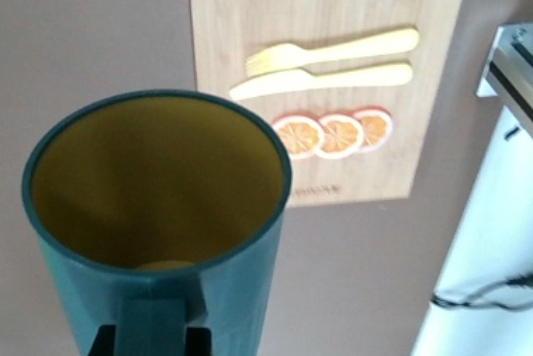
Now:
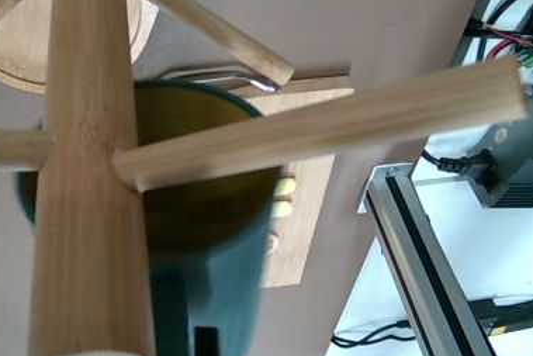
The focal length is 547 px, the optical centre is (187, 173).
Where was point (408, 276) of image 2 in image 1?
out of view
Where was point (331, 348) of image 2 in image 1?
[431, 310]
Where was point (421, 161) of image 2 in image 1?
out of view
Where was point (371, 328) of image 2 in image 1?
[477, 286]
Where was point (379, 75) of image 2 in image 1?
out of view
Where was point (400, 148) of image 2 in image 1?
[528, 3]
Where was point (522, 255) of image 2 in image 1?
out of view
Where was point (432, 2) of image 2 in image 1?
out of view
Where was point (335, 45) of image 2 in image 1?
out of view
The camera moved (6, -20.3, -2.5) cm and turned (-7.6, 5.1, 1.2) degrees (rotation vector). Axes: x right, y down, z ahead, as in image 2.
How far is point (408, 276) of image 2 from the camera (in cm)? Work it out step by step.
Match in image 1: out of view, so can't triangulate
Depth by eye ~ 48.2 cm
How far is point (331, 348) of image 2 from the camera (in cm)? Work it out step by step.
Match in image 1: (431, 310)
Lens distortion: small
Without the rotation = (431, 310) rotated by (7.6, -5.1, -1.2) degrees = (372, 227)
Parallax in y = 227 - 348 = -121 px
Pixels from centre = 227 - 173 = 54 px
Depth = (focal length * move down - pixels from centre * move ahead) / parallax = (547 * (-20.3) - 54 * (-2.5)) / (-121) = (-11104.1 - (-135)) / (-121) = -10969.1 / (-121) = 90.7 cm
